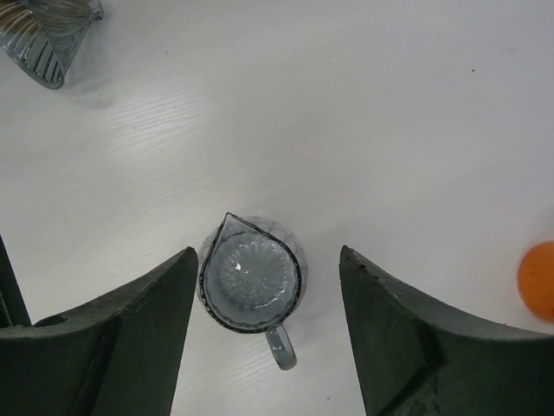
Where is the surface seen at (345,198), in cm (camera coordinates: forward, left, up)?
(36.0, -7.3, 1.4)

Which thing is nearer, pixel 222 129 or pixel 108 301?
pixel 108 301

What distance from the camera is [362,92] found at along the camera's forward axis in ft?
1.225

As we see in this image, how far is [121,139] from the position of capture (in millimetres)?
350

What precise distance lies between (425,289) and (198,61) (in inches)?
13.51

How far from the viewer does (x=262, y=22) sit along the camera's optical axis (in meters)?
0.374

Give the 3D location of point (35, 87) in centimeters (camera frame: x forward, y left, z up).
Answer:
(35.0, 25.2, 12.9)

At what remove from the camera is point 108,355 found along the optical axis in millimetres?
68

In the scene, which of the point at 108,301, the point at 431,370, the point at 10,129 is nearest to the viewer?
the point at 431,370

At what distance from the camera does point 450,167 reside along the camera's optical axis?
0.371m

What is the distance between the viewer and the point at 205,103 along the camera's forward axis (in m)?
0.360

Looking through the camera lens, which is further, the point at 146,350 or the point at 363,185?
the point at 363,185

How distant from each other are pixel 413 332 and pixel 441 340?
0.47 inches

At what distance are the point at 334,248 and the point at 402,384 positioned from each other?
27.7 cm

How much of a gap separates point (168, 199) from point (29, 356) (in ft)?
1.025

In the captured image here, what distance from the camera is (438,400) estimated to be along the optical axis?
6.6cm

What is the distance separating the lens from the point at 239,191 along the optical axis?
1.159 feet
